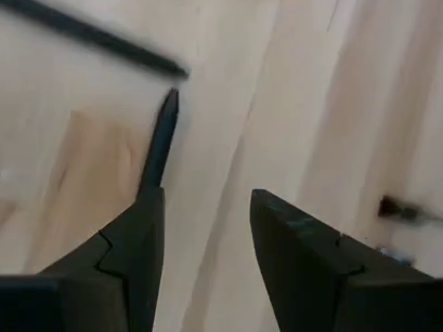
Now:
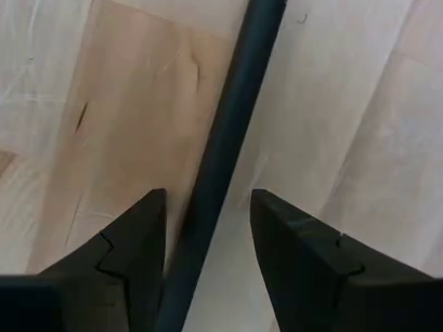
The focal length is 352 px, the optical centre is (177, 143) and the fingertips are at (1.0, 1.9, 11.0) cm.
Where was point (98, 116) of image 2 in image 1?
[72, 179]
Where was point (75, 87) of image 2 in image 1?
[58, 162]
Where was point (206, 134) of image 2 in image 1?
[135, 194]
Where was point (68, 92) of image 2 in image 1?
[54, 165]
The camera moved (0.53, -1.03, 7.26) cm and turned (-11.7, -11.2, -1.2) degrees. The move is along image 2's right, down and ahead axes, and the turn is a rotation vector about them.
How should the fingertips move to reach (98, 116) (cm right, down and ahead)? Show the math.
In image 1: (72, 179)
Lens distortion: small
Corrected for the turn = (72, 179) rotated by (11.7, 11.2, 1.2) degrees = (144, 105)
Disparity in x = 144 - 98 = 46 px
Pixels from centre = 144 - 177 = -33 px
Depth = (focal length · move right - pixels from centre · move ahead) / disparity = (352 · 0.53 - (-33) · 7.26) / 46 = (186.56 - (-239.58)) / 46 = 426.14 / 46 = 9.3 cm
Right of the camera = (x - centre x) · depth / focal length = (98 - 177) · 9.3 / 352 = -2.1 cm
Down from the camera = (y - centre y) · depth / focal length = (116 - 143) · 9.3 / 352 = -0.7 cm
From the fingertips = (right, down, depth) - fingertips = (-2.1, -0.7, 9.3) - (1.0, 1.9, 11.0) = (-3.1, -2.6, -1.7) cm
Between the fingers? no
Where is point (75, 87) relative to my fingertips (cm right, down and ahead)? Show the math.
In image 1: (58, 162)
Lens distortion: small
Corrected for the turn = (58, 162) rotated by (11.7, 11.2, 1.2) degrees = (131, 89)
Disparity in x = 131 - 75 = 56 px
Pixels from centre = 131 - 177 = -46 px
Depth = (focal length · move right - pixels from centre · move ahead) / disparity = (352 · 0.53 - (-46) · 7.26) / 56 = (186.56 - (-333.96)) / 56 = 520.52 / 56 = 9.3 cm
Right of the camera = (x - centre x) · depth / focal length = (75 - 177) · 9.3 / 352 = -2.7 cm
Down from the camera = (y - centre y) · depth / focal length = (87 - 143) · 9.3 / 352 = -1.5 cm
From the fingertips = (right, down, depth) - fingertips = (-2.7, -1.5, 9.3) - (1.0, 1.9, 11.0) = (-3.7, -3.4, -1.7) cm
Between the fingers? no
